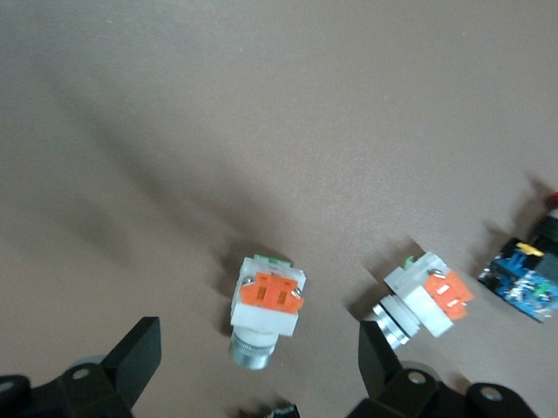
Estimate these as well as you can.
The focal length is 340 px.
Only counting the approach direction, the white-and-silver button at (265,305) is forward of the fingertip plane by 0.9 in.
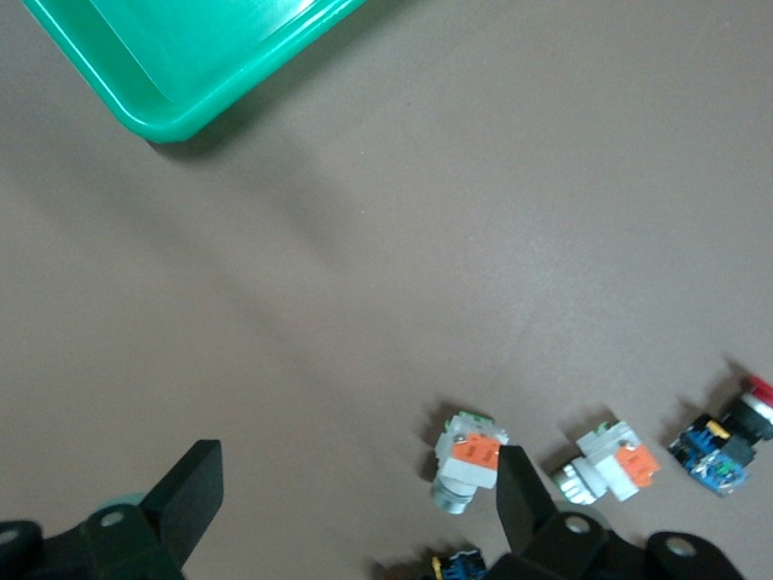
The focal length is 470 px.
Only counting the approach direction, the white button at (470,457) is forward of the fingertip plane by 5.0 in.
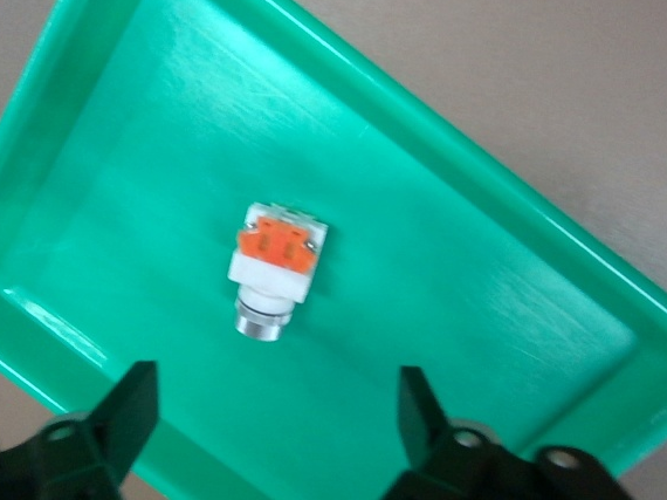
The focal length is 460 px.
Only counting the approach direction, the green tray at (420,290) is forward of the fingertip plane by 2.7 in.
